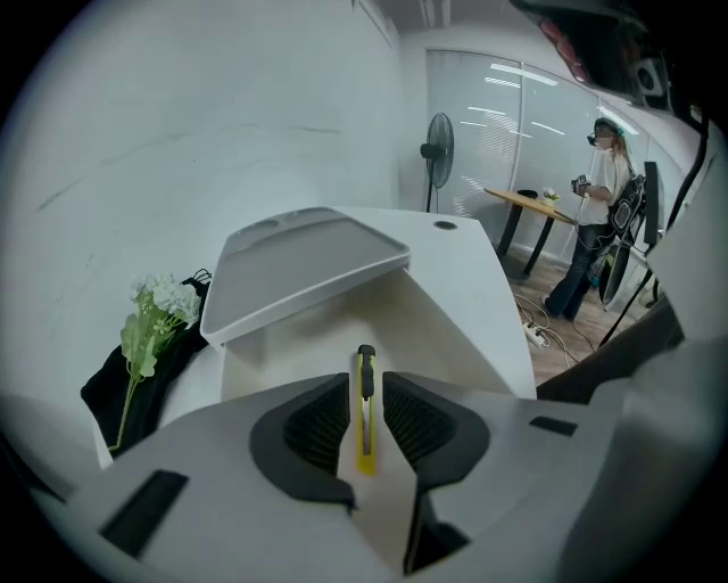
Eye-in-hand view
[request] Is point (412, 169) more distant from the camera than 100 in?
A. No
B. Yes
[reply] A
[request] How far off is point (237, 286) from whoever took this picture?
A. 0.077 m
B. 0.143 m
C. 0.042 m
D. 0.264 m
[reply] B
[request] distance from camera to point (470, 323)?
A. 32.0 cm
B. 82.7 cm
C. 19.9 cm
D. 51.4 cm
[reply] C
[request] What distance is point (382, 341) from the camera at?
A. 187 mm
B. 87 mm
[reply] A
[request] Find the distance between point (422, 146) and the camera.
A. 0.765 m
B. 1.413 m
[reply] B
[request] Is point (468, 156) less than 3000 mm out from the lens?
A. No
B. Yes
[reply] B
